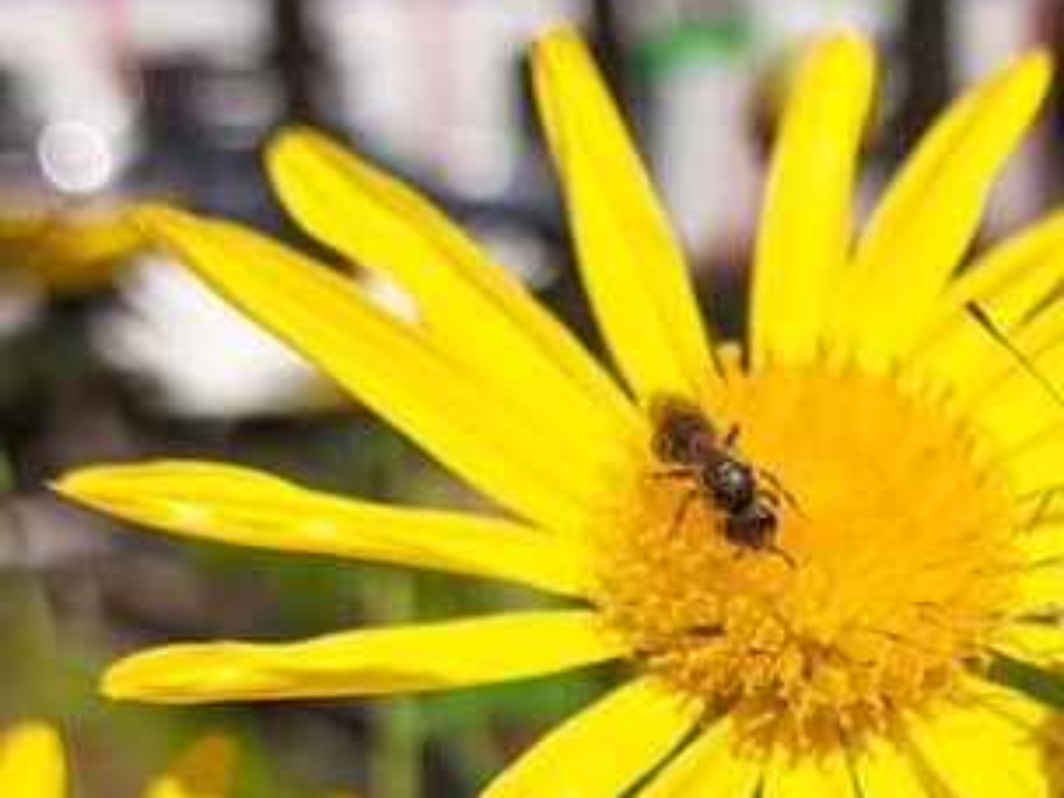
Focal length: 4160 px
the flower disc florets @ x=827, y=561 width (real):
1.7 cm
